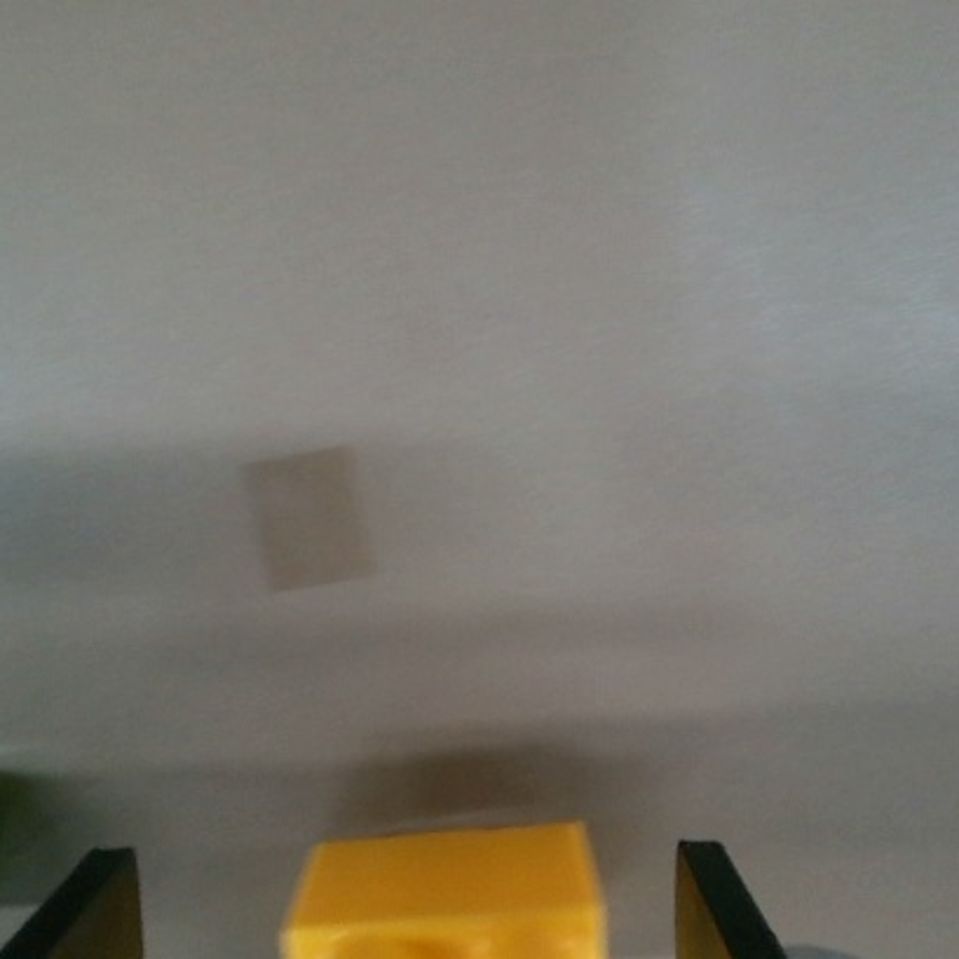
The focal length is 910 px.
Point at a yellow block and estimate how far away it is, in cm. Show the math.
Position in the image: (427, 943)
Endpoints: (282, 953), (605, 946)
Apparent size = sqrt((605 - 282)^2 + (953 - 946)^2) = 323 px
Real size: about 6.3 cm
Depth = focal length * real size / apparent size = 910 * 6.3 / 323 = 17.7 cm
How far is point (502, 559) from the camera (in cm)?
20.4
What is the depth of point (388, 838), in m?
0.212
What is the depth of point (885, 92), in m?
0.192
